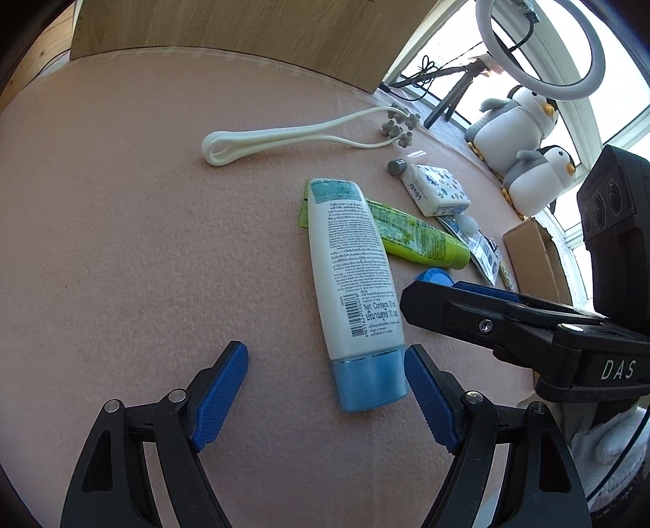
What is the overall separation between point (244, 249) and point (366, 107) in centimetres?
28.3

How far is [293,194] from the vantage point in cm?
17.1

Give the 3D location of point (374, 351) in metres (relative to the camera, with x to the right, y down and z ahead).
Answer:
(0.024, 0.037, 0.121)

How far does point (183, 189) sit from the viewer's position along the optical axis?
0.135 m

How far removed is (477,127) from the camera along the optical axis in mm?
438

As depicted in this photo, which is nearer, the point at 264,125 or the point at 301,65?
the point at 264,125

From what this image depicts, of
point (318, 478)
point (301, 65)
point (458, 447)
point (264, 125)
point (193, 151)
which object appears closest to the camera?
point (458, 447)

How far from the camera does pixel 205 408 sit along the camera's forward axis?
6.9 centimetres

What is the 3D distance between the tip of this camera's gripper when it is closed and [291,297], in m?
0.033

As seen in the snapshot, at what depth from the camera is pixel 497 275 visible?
274mm

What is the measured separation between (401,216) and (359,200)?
59mm

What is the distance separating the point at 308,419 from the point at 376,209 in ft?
0.509

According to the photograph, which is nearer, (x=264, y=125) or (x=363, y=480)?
(x=363, y=480)

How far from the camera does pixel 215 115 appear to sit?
169 millimetres

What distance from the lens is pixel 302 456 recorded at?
110mm

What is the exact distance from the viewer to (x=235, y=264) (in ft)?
0.443

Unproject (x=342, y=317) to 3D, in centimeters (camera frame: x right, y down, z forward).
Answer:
(0.8, 2.0, 12.6)

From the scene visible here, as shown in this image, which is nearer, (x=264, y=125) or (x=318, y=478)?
(x=318, y=478)

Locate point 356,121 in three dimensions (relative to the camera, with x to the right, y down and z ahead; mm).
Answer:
(36, -186, 256)

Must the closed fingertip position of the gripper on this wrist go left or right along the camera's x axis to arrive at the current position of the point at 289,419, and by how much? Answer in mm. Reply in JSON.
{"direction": "left", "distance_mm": 19}

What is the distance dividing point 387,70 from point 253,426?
1.512ft

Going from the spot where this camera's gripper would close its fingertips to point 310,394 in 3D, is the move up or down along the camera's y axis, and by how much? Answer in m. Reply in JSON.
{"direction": "down", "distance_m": 0.030}

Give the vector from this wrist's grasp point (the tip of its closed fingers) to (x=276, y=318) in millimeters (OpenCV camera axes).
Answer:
(-27, -12, 4)

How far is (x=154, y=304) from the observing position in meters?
0.107

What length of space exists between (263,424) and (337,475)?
56 mm

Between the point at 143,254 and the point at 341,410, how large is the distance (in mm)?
143

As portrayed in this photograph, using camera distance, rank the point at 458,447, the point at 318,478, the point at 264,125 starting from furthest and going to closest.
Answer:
the point at 264,125
the point at 318,478
the point at 458,447
